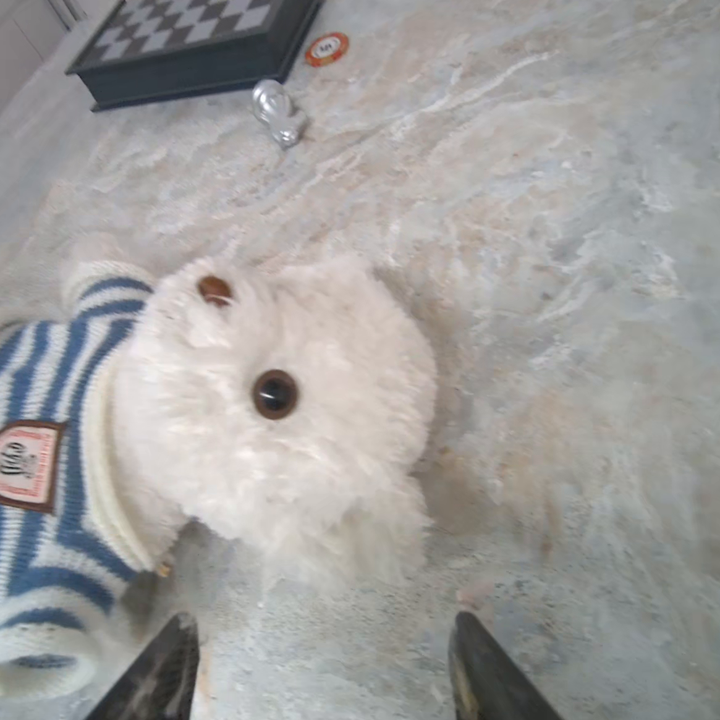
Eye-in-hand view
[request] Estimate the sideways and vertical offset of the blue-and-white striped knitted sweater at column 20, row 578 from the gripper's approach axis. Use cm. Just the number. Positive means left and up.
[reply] (10.9, -4.0)
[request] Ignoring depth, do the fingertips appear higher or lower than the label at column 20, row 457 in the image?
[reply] lower
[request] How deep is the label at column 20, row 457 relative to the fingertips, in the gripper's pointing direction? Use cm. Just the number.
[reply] 7.9
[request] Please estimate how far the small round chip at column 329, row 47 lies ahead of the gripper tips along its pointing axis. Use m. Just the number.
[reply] 0.399
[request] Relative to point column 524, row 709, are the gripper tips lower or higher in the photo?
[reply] higher
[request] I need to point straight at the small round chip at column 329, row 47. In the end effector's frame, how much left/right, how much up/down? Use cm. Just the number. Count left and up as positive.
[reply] (-1.9, 18.1)
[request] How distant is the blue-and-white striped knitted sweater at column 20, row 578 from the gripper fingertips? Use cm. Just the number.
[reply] 12.8
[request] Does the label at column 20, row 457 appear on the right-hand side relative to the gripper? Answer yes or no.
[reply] no
